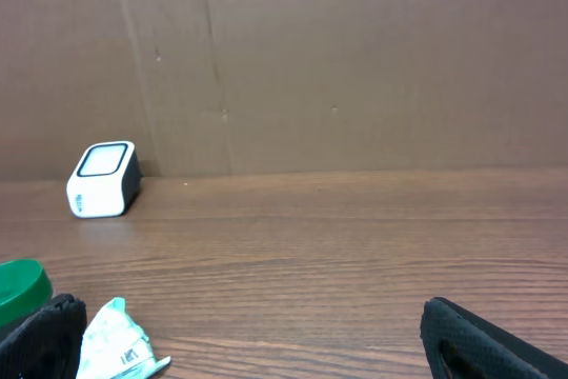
[request] Which one is closer up, the green-lidded jar at <8, 290> or the white barcode scanner at <102, 184>? Answer in JSON.
[reply] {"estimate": "green-lidded jar"}
[request] Determine whether the white barcode scanner at <102, 184> is narrower than 21 cm. Answer in JSON.
[reply] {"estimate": true}
